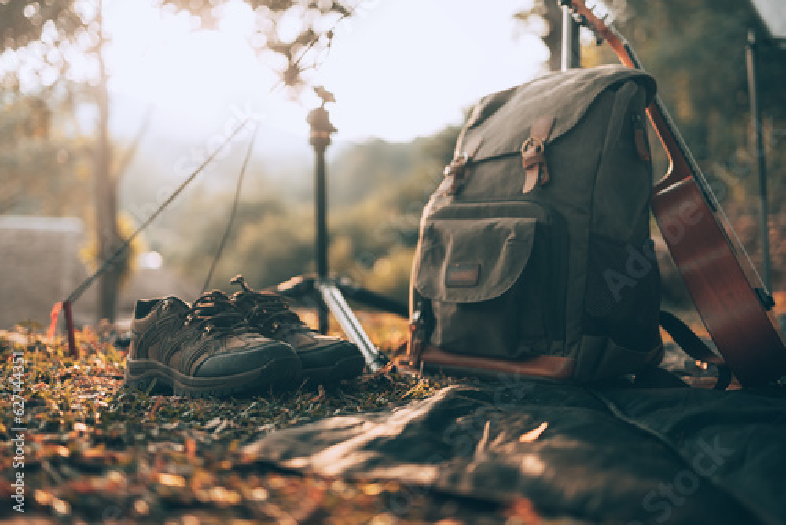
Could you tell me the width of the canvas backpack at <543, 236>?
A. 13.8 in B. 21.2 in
A.
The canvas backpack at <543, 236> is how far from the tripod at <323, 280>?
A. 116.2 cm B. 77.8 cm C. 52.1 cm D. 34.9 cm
C.
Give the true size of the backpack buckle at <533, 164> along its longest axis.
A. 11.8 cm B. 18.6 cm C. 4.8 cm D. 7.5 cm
D.
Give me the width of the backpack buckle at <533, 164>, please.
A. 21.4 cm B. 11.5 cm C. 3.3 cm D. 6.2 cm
C.
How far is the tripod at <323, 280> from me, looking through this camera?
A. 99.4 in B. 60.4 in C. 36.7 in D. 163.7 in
B.
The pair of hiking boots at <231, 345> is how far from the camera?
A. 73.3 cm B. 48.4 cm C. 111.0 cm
C.
